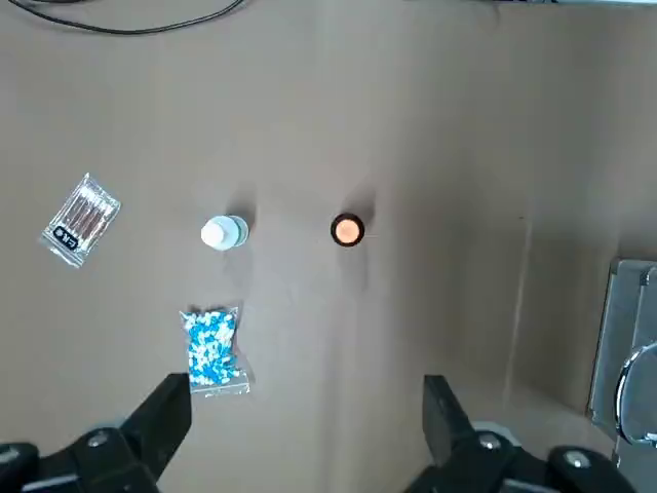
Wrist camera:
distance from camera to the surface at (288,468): 0.622 metres.
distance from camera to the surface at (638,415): 0.416 metres.
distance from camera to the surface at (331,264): 0.594 metres.
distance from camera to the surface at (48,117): 0.595 metres.
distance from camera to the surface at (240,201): 0.593 metres.
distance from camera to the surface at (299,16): 0.566 metres.
